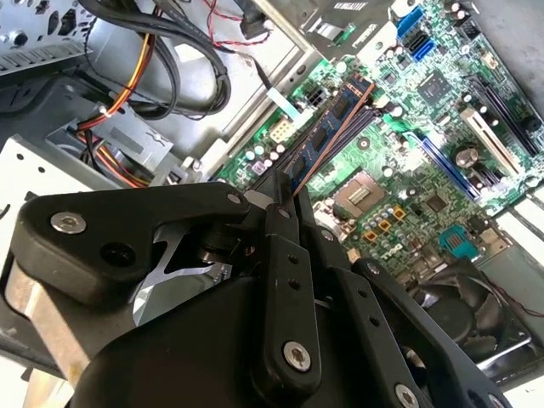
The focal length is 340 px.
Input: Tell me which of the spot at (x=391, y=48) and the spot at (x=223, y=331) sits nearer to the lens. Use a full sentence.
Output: Of the two, the spot at (x=391, y=48) and the spot at (x=223, y=331), the one nearest the camera is the spot at (x=223, y=331).
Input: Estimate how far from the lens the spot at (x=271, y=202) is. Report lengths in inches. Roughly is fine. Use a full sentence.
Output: Along the camera's viewing axis, the spot at (x=271, y=202) is 5 inches out.
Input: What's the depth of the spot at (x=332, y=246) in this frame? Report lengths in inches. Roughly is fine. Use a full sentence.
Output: Measured from the camera, the spot at (x=332, y=246) is 5 inches away.
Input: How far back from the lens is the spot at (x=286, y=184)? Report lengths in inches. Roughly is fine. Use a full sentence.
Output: Measured from the camera, the spot at (x=286, y=184) is 6 inches away.
